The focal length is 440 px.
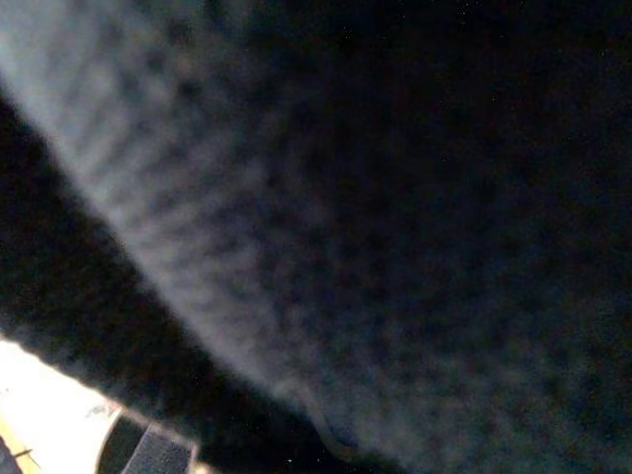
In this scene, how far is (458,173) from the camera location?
0.146ft

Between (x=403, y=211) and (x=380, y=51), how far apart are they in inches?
0.97

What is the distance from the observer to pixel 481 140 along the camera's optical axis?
3.5cm

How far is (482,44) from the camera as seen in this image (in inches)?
1.20

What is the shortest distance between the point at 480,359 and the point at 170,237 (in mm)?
52

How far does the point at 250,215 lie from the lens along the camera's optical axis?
6.7cm

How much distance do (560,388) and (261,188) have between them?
2.20 inches

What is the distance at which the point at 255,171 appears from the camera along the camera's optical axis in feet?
0.202

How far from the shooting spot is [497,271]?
4.4 cm

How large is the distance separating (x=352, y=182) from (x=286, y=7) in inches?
0.93

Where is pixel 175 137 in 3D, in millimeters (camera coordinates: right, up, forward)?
(-20, 14, 61)

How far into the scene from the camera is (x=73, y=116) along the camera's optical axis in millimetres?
61

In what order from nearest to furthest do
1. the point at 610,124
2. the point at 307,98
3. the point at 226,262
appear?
the point at 610,124
the point at 307,98
the point at 226,262

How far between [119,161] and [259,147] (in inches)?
0.84

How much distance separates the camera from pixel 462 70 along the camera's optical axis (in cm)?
3.1

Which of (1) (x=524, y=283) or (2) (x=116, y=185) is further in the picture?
(2) (x=116, y=185)

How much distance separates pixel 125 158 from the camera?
0.063 meters

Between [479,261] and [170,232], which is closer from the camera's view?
[479,261]

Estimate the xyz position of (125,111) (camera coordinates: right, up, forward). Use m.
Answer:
(-0.026, 0.017, 0.061)

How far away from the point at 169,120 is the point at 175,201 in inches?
0.47

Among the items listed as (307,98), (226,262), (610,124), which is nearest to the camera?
(610,124)

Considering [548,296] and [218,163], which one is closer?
[548,296]

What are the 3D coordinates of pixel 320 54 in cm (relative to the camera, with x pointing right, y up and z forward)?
(0.1, 2.3, 5.6)
